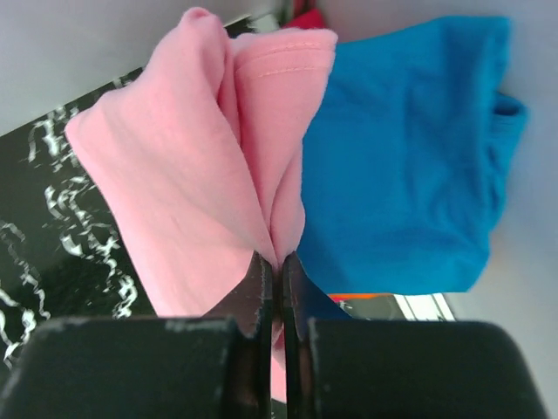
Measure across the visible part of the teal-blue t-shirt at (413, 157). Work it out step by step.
True size ≈ 18.9 cm
Edges: (408, 294), (419, 25)
Size in the image = sqrt((419 - 408)^2 + (294 - 25)^2) = 269 px
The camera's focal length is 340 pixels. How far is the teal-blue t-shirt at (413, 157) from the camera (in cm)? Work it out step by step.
Distance = focal length * true size / size in the image = 340 * 18.9 / 269 = 23.9 cm
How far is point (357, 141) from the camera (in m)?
0.25
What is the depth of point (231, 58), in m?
0.13
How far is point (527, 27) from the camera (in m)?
0.16
